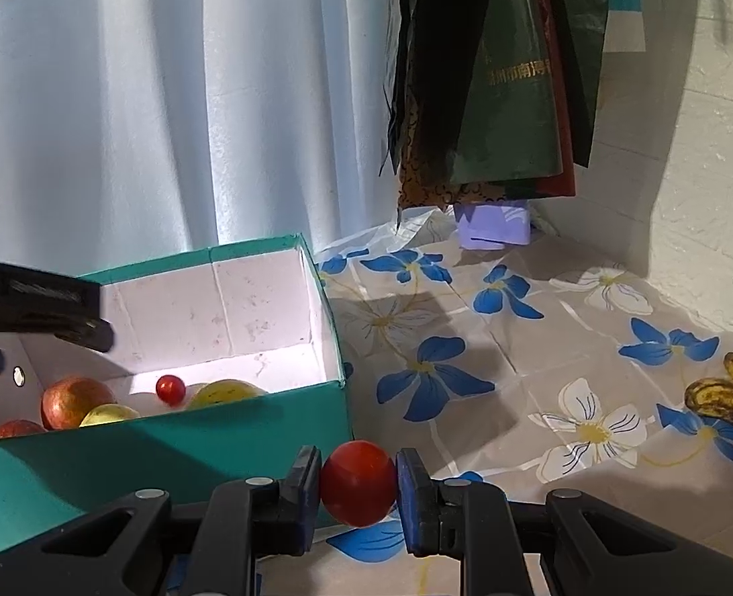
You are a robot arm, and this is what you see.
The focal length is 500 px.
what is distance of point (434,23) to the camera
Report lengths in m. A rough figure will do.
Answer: around 0.33 meters
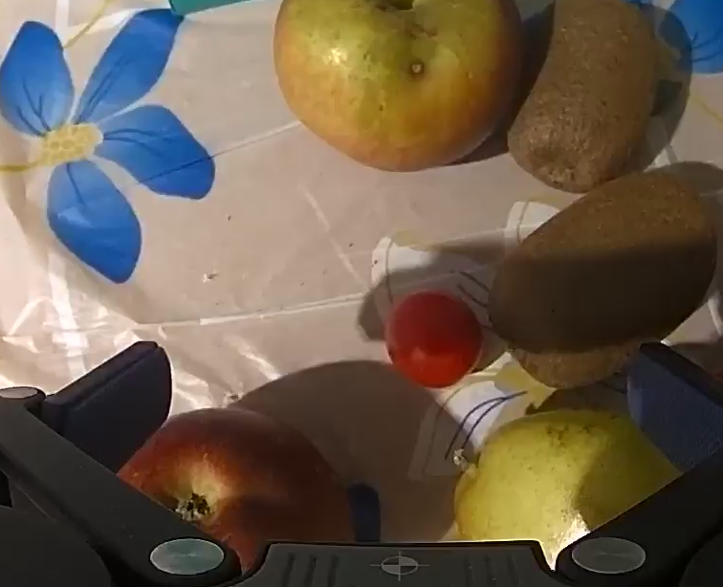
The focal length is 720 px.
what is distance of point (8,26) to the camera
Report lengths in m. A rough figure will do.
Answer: around 0.24 meters
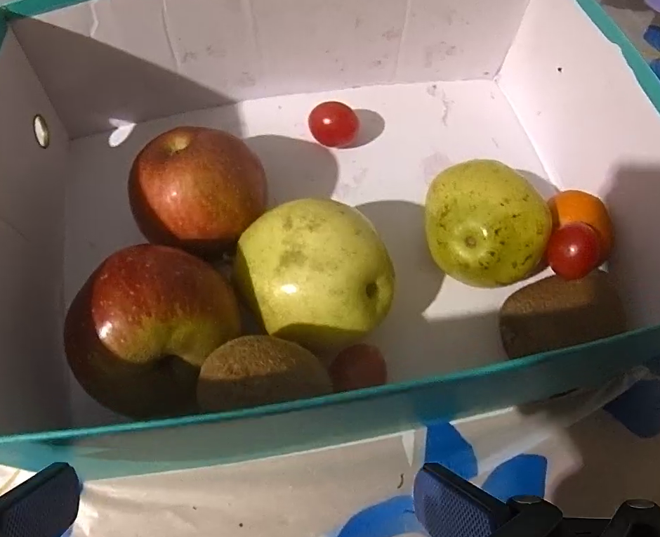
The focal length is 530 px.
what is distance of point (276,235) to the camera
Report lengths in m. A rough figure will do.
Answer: around 0.20 meters
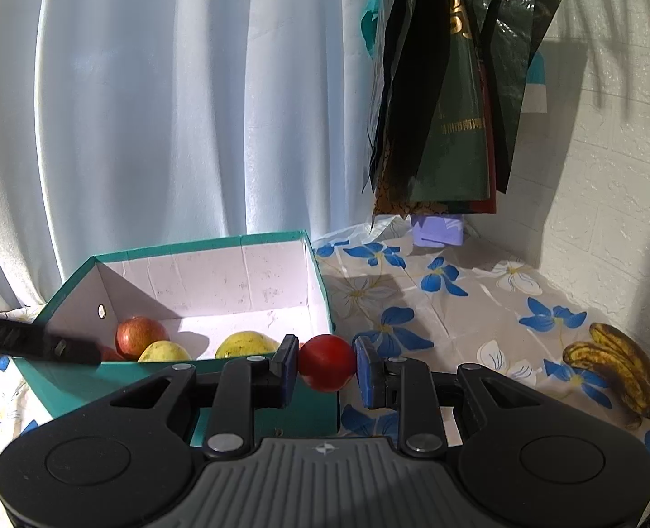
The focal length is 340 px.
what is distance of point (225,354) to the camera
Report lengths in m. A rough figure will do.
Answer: around 0.28 meters
